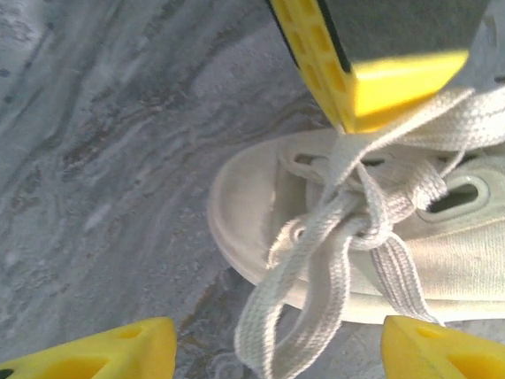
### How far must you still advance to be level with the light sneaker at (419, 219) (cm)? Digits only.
4.3

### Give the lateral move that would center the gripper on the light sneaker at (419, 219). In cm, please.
right by 5.1

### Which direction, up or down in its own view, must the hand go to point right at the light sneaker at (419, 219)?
up

